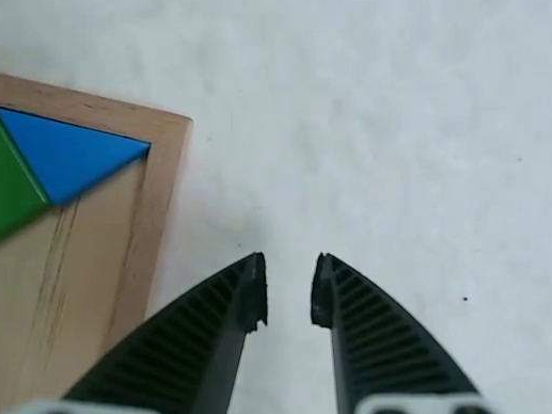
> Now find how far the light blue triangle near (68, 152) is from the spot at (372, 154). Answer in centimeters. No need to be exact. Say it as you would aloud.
nine centimetres
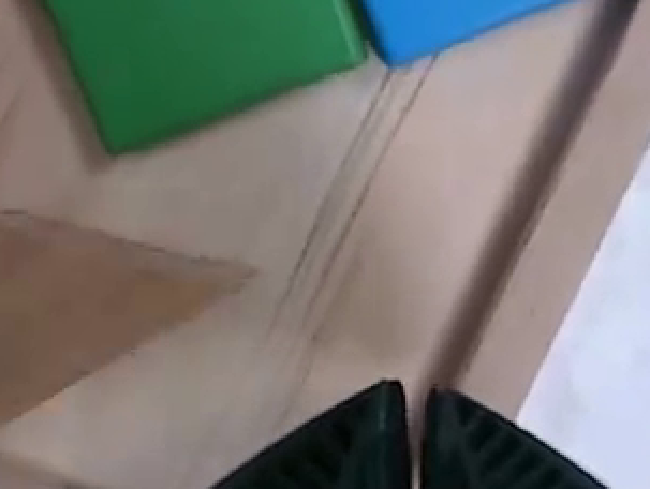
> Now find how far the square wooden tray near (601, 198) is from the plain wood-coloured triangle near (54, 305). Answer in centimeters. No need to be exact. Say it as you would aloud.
eight centimetres
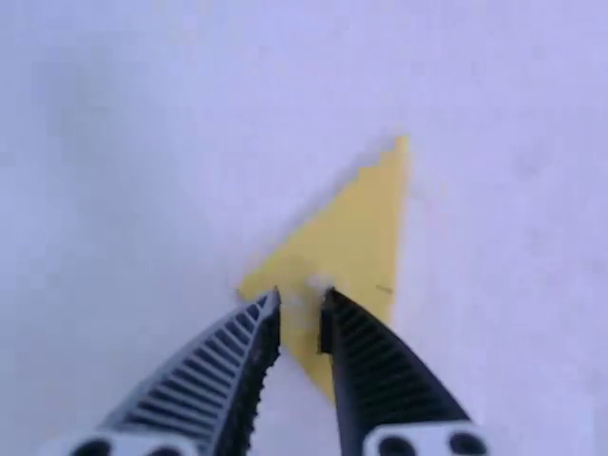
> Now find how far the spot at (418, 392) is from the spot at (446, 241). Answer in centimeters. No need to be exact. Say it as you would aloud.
four centimetres
